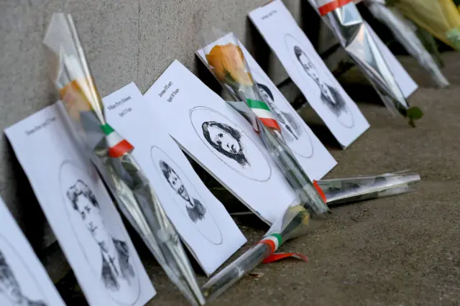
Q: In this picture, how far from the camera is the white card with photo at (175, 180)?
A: Roughly 1273 millimetres from the viewpoint.
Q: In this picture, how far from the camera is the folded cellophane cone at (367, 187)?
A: Roughly 1460 millimetres from the viewpoint.
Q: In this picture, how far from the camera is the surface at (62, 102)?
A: Roughly 1144 millimetres from the viewpoint.
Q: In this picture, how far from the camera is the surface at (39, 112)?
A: Roughly 1123 millimetres from the viewpoint.
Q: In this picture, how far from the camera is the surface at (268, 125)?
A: Roughly 1419 millimetres from the viewpoint.
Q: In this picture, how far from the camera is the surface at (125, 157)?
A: Roughly 1154 millimetres from the viewpoint.
